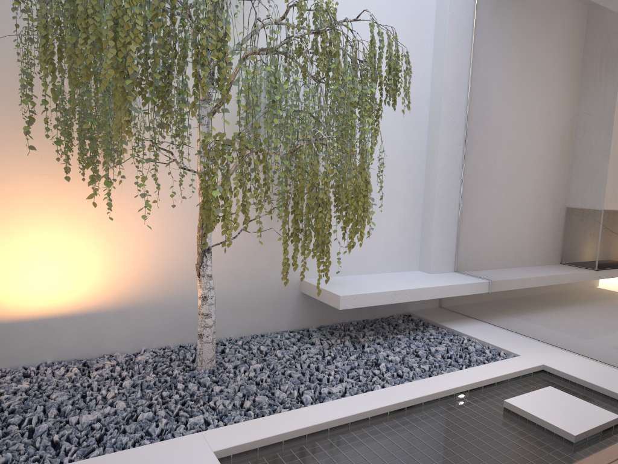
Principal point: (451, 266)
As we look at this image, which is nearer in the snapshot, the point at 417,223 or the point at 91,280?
the point at 91,280

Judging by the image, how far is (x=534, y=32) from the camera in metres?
3.99

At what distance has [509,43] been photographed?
166 inches

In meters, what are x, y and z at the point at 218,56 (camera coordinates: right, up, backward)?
(-0.98, 0.86, -2.09)

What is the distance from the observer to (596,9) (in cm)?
355

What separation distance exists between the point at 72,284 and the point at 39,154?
79cm

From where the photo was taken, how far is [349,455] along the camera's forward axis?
2.31 meters

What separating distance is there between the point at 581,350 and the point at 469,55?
278 centimetres

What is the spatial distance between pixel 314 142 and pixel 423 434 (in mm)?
1631

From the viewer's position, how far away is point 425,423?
2666 millimetres

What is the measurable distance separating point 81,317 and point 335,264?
1.75m

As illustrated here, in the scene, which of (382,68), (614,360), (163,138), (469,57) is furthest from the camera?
(469,57)

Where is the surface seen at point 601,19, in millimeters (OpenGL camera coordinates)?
(1007, 1718, -3528)

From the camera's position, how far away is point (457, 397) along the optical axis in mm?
3013

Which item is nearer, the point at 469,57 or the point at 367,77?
the point at 367,77

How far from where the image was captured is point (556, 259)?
3911 mm

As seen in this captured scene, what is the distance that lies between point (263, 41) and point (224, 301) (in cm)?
189

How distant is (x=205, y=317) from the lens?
3124 mm

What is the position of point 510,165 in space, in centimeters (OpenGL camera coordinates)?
(47, 85, -425)

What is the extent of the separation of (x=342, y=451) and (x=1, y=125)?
2661 millimetres

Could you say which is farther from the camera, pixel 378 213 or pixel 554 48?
pixel 378 213

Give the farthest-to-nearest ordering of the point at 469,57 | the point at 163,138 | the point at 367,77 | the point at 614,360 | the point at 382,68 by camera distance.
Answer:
the point at 469,57 → the point at 382,68 → the point at 614,360 → the point at 367,77 → the point at 163,138

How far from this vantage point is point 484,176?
14.8ft
